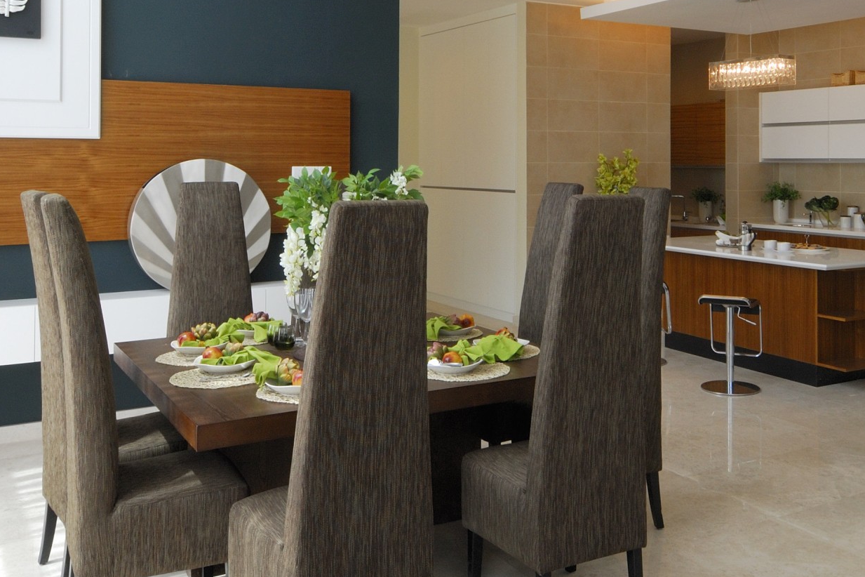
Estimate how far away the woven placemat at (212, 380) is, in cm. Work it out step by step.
Edge pixels: (169, 378), (255, 381)
Real span ≈ 24.9 cm
Span in pixels = √((255 − 169)² + (381 − 378)²) = 86 px
Focal length ≈ 950 px
Depth = focal length × real span ÷ span in pixels = 950 × 24.9 ÷ 86 = 275.1 cm
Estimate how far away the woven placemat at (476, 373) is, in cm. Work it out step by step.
Edge pixels: (427, 377), (509, 370)
Real span ≈ 24.7 cm
Span in pixels = √((509 − 427)² + (377 − 370)²) = 82 px
Depth = focal length × real span ÷ span in pixels = 950 × 24.7 ÷ 82 = 286.2 cm
